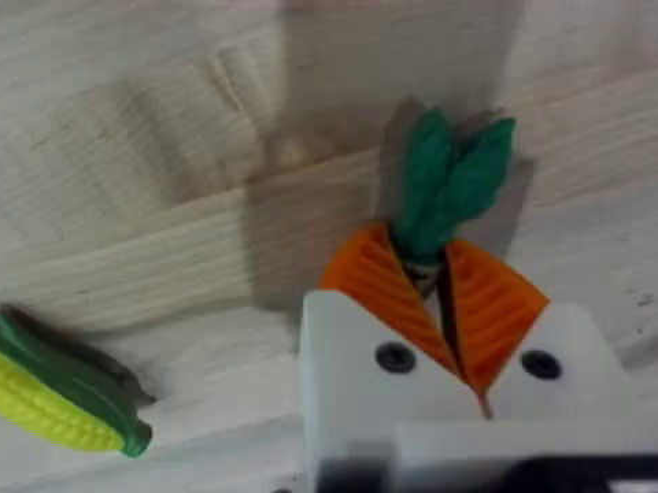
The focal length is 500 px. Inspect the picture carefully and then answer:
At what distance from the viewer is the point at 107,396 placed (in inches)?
7.74

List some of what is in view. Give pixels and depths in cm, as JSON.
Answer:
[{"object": "tabletop", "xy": [129, 165], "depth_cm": 17.3}]

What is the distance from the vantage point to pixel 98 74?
0.157 metres

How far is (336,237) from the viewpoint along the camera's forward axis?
0.661 feet

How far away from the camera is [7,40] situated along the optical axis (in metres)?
0.148

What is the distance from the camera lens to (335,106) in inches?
6.89

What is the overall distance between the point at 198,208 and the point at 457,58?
0.106 metres

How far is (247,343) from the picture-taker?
22.1 centimetres

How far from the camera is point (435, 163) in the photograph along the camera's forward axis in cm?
18.5

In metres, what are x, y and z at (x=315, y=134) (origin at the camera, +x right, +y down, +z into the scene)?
(-0.005, -0.040, 0.179)

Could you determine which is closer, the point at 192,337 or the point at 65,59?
the point at 65,59

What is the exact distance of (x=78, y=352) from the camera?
20.8cm

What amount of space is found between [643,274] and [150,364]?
0.740ft

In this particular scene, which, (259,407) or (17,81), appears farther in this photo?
(259,407)

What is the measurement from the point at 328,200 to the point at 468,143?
5.5 cm

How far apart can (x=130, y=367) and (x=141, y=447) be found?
0.112 ft

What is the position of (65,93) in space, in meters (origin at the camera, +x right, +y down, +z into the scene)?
(-0.086, -0.050, 0.158)

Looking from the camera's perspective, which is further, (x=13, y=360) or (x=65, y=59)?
(x=13, y=360)
